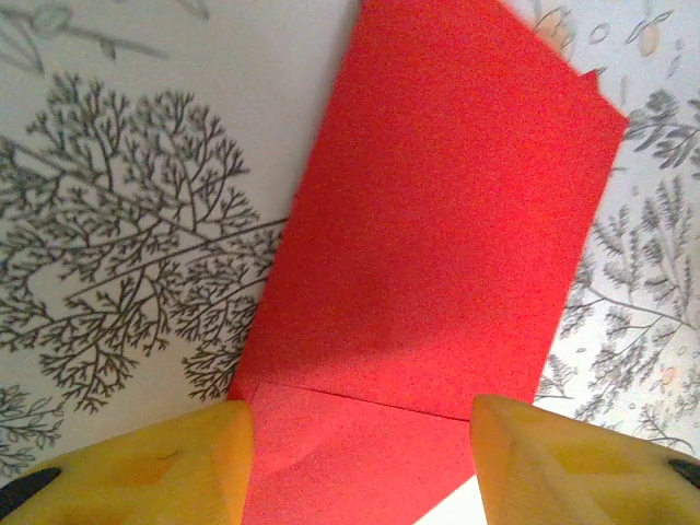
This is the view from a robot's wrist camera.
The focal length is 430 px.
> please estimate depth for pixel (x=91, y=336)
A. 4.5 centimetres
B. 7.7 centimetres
B
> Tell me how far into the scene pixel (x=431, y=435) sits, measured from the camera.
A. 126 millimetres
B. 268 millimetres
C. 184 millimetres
A
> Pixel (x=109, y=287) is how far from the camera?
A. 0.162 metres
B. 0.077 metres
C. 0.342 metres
B
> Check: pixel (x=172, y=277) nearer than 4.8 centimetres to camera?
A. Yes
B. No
B
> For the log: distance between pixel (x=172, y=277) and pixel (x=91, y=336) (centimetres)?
1.7 centimetres.
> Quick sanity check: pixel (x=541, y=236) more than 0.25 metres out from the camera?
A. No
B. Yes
A
